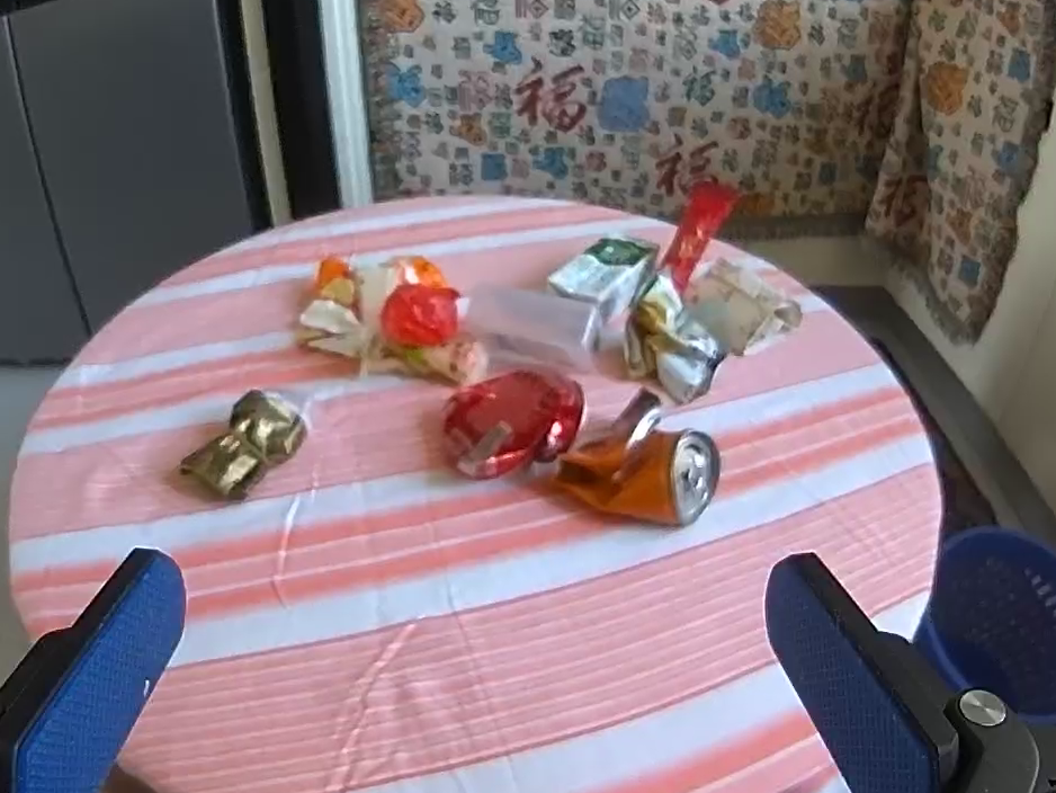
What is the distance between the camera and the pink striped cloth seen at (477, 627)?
Approximately 330 millimeters.

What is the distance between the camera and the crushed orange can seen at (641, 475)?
Approximately 368 millimeters.

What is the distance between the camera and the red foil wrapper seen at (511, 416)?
Approximately 400 millimeters.

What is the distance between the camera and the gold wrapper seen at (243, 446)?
Approximately 412 millimeters.

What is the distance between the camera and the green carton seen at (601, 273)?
Approximately 552 millimeters.

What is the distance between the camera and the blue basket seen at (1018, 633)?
Approximately 586 millimeters.

